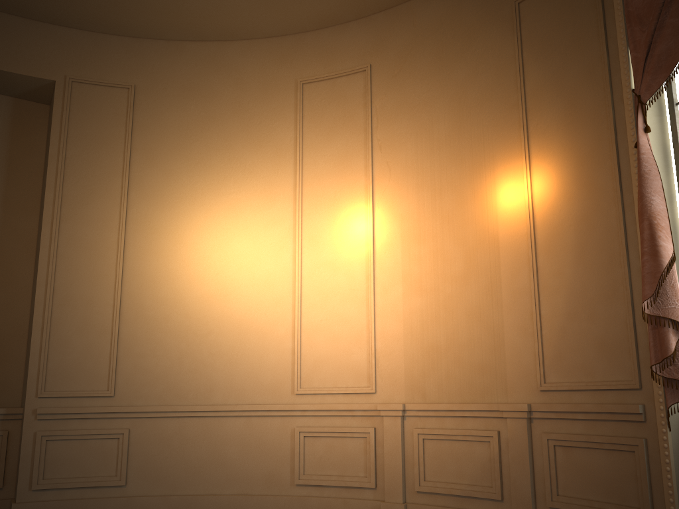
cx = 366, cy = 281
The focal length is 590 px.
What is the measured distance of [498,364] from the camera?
4.04m

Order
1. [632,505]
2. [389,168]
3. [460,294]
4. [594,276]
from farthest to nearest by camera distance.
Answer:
1. [389,168]
2. [460,294]
3. [594,276]
4. [632,505]

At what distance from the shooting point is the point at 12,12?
5.12 metres

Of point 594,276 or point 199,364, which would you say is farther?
point 199,364

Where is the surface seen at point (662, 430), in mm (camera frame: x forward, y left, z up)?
(3093, -1554, -783)

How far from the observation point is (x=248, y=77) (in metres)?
5.47

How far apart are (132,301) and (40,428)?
1217 millimetres

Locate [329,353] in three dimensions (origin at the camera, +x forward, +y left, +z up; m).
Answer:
(4.81, 0.30, -0.59)

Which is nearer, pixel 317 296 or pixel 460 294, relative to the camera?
pixel 460 294

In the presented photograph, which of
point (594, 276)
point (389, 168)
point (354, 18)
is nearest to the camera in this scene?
point (594, 276)

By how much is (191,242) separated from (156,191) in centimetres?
58

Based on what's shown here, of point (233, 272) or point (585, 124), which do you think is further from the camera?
point (233, 272)

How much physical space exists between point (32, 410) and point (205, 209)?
2150mm

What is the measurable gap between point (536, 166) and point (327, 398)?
239 centimetres

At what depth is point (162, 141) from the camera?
5.35 metres

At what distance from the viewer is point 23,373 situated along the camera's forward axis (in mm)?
5166

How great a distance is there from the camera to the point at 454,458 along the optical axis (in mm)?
4176

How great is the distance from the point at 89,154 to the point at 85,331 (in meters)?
1.56

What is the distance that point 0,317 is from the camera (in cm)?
514

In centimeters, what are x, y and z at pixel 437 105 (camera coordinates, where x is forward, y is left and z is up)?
(470, -57, 141)

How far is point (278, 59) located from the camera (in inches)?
215

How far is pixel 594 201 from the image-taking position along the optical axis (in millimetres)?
3612

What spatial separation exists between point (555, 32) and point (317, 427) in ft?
11.1
